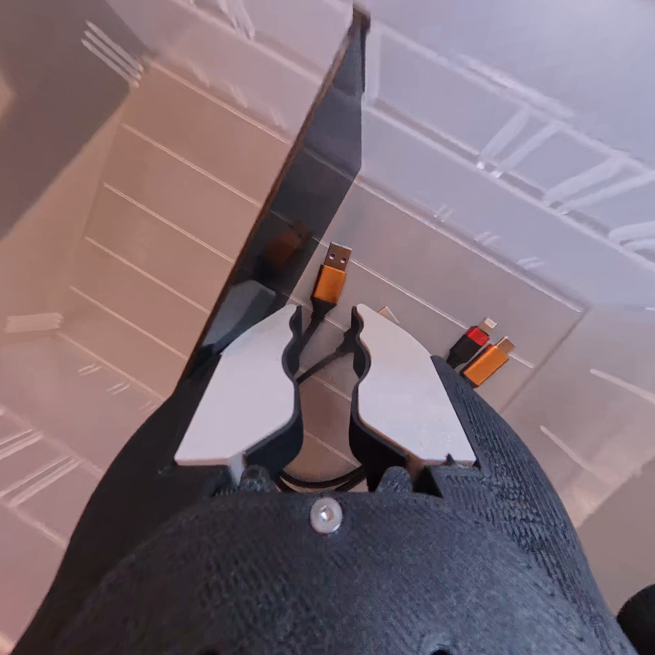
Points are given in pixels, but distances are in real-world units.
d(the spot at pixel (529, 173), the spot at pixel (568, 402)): 9.9 cm.
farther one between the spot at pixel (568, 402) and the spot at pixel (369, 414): The spot at pixel (568, 402).
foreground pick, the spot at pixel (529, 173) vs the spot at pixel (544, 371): The spot at pixel (529, 173).
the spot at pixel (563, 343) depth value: 13.8 cm.
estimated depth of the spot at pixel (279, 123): 14.1 cm.
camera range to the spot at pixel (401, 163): 11.2 cm.
